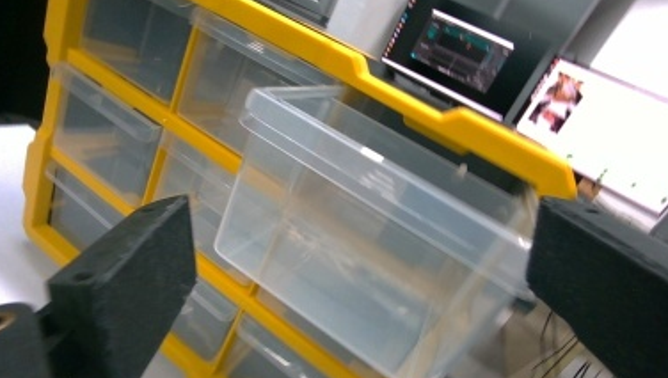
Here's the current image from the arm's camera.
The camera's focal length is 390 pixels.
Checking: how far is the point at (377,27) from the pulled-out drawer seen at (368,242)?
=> ~1.6 m
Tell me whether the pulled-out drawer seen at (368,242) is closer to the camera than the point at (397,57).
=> yes
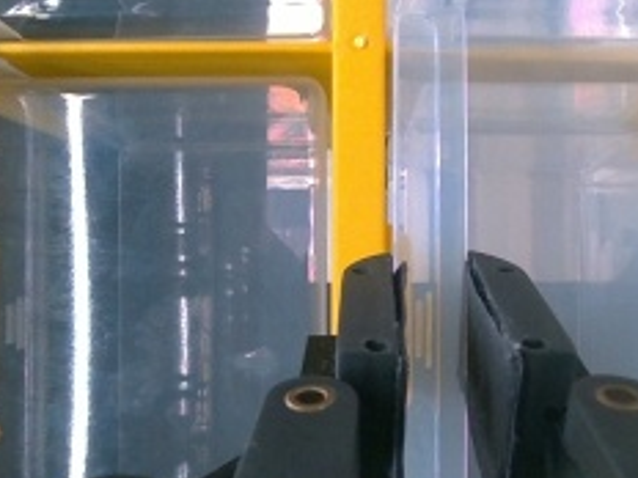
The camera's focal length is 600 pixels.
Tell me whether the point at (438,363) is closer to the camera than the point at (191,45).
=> yes
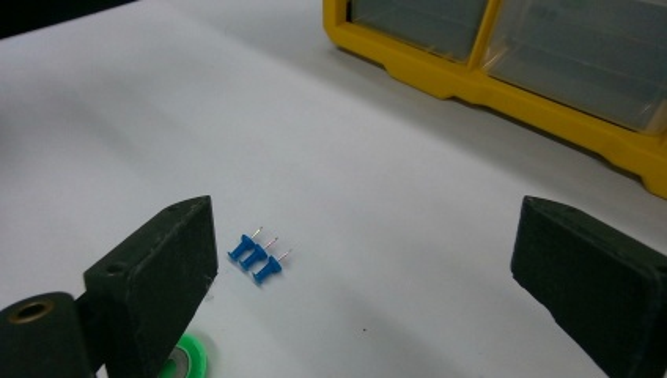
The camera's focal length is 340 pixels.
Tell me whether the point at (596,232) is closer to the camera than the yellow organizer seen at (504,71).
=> yes
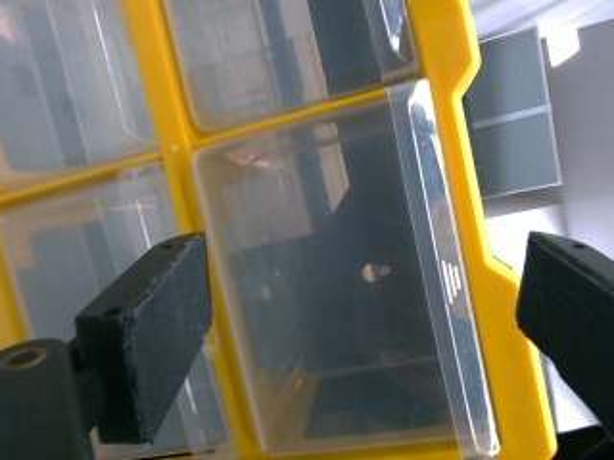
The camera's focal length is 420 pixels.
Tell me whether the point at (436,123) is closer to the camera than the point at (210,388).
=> yes
